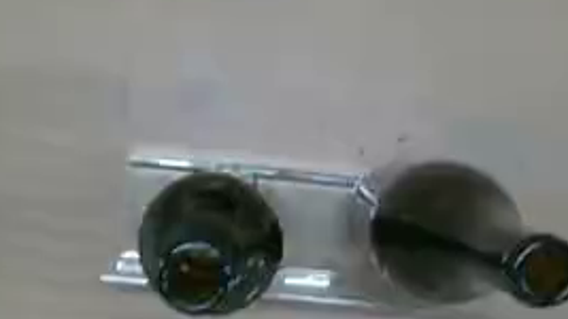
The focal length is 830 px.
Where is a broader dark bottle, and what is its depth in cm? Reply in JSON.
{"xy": [209, 241], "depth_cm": 29.0}
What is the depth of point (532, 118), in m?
0.63
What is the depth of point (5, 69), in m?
0.62
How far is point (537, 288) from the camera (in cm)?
31.3
